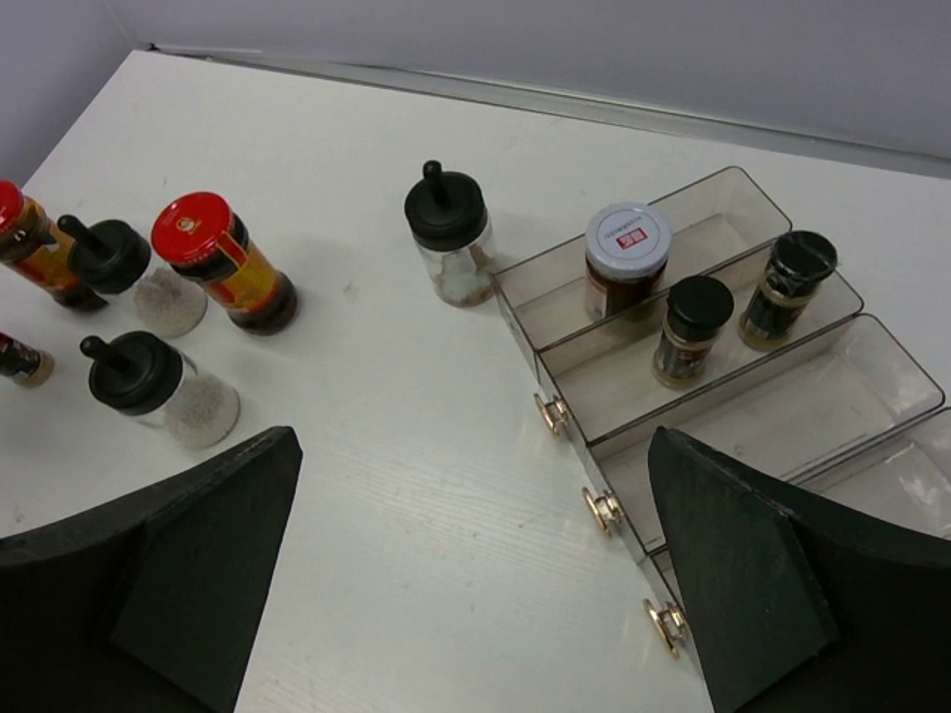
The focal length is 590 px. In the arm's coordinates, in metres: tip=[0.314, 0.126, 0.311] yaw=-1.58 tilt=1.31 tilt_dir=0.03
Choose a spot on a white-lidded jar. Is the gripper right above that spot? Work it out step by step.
White-lidded jar: pixel (624, 254)
Where the gripper would land: (543, 569)
Offset right in the image ≈ 0.074 m
Offset up in the image ≈ 0.199 m
Image right, in the arm's axes = (cos(yaw), sin(yaw)) = (cos(-1.58), sin(-1.58)) = (-0.009, -1.000)
Image up, in the arm's axes = (-sin(yaw), cos(yaw)) = (1.000, -0.009)
Move = offset right * image right + offset up * image up = 0.074 * (-0.009, -1.000) + 0.199 * (1.000, -0.009) = (0.198, -0.076) m
Goal = tip + move = (0.314, 0.126) + (0.198, -0.076) = (0.512, 0.050) m
Distance to move = sqrt(0.198^2 + (-0.076)^2) = 0.212 m
Lined up (within 0.02 m)? 0.212 >= 0.02, so no
